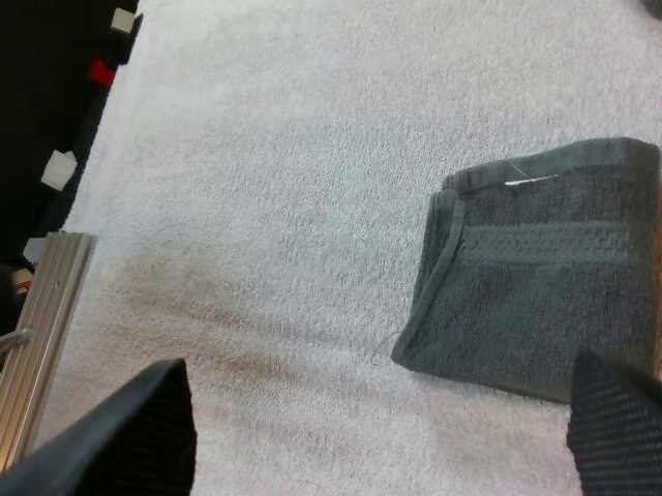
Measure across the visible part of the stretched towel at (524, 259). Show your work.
Actual size ≈ 14.9 cm
Edge pixels: (522, 393), (527, 157)
Size in the image = √((527 − 522)² + (393 − 157)²) = 236 px
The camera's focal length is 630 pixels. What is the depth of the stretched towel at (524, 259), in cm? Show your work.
Distance = focal length × actual size / size in the image = 630 × 14.9 / 236 = 39.8 cm
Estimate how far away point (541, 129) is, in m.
0.421
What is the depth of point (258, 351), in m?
0.502
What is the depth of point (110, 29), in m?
1.272
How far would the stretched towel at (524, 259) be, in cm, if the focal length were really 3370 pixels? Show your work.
Distance = focal length × actual size / size in the image = 3370 × 14.9 / 236 = 212.8 cm
